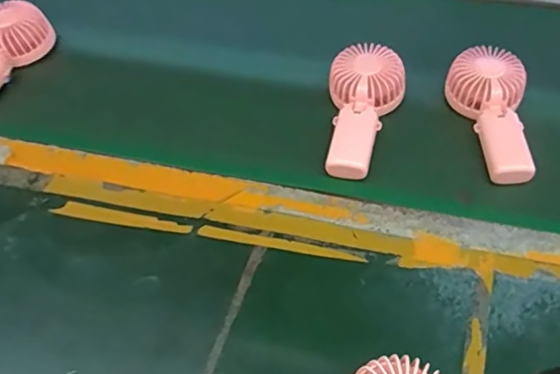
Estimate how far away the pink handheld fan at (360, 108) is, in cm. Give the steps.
Edges: (367, 42), (360, 180)
Real span ≈ 15.5 cm
Apparent span = √((367 - 360)² + (180 - 42)²) = 138 px
Focal length ≈ 520 px
Depth = focal length · real span / apparent span = 520 · 15.5 / 138 = 58.4 cm
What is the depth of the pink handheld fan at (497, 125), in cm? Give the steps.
Edges: (483, 45), (496, 184)
Real span ≈ 15.5 cm
Apparent span = √((496 - 483)² + (184 - 45)²) = 140 px
Depth = focal length · real span / apparent span = 520 · 15.5 / 140 = 57.6 cm
